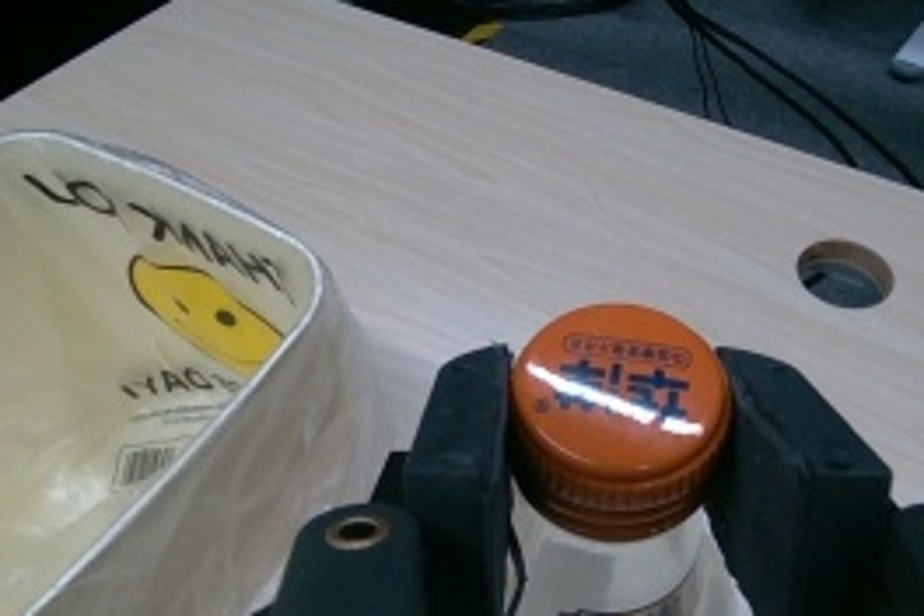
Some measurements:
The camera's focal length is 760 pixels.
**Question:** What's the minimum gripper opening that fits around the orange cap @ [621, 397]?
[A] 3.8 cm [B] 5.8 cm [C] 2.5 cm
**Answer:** C

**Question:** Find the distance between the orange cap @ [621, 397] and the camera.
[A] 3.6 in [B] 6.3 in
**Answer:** A

